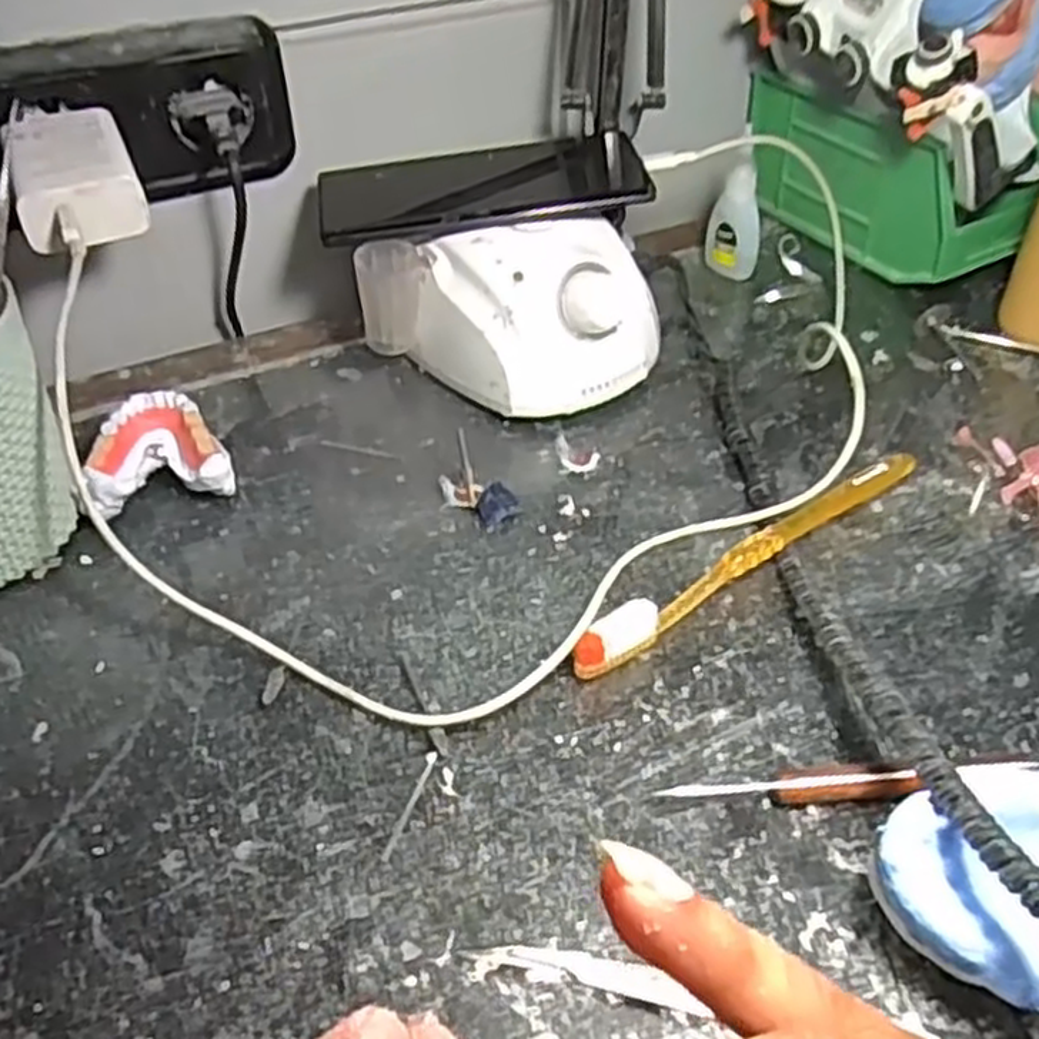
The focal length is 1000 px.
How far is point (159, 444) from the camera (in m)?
0.441
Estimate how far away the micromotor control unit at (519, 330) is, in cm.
49.6
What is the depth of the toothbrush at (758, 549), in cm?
41.7
